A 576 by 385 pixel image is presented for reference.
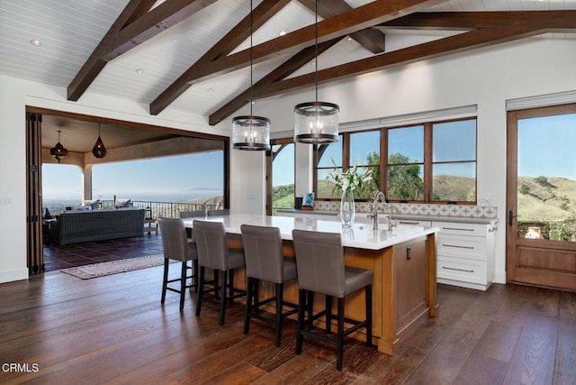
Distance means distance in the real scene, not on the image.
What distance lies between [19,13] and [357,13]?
378 cm

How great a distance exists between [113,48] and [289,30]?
251 cm

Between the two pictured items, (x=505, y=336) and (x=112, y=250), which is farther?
(x=112, y=250)

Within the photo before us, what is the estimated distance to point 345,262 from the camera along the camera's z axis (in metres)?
3.07

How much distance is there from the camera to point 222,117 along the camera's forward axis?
736 cm

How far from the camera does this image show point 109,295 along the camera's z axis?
419 centimetres

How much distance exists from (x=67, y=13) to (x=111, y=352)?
12.5 feet

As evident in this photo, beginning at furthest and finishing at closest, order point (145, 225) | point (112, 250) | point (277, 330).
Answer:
point (145, 225) → point (112, 250) → point (277, 330)

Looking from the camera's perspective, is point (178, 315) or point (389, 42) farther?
point (389, 42)

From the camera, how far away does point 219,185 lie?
11.5 metres

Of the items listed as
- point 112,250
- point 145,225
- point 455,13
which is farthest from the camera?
point 145,225

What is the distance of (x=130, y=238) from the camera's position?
28.9 ft

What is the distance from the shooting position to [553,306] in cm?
373

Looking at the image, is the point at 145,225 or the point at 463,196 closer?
the point at 463,196

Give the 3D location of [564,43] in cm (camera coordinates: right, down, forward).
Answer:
(337, -181, 420)

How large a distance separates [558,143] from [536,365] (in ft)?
10.1

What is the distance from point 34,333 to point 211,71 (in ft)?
13.0

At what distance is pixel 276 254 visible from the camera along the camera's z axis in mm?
2832

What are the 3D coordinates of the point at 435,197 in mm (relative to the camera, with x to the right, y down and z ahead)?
(2292, 70, 5379)

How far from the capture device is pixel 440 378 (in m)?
2.34

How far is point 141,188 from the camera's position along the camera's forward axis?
516 inches

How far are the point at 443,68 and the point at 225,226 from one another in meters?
3.99

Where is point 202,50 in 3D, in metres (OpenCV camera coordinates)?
(-1.33, -2.18, 5.33)
